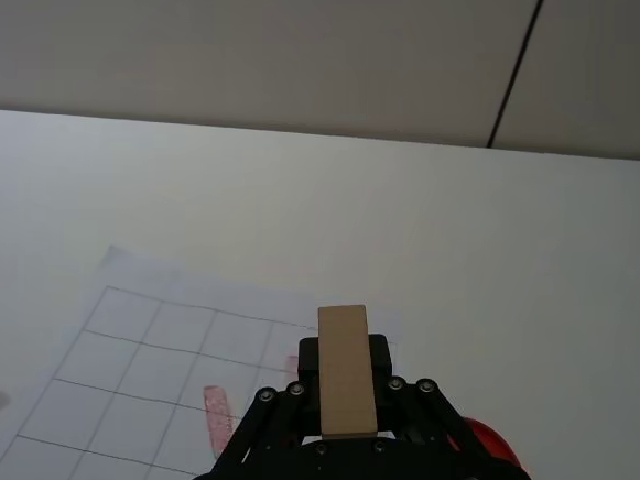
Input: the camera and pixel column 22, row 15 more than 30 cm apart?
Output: Yes
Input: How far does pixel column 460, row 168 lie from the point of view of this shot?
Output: I'd estimate 15.2 in.
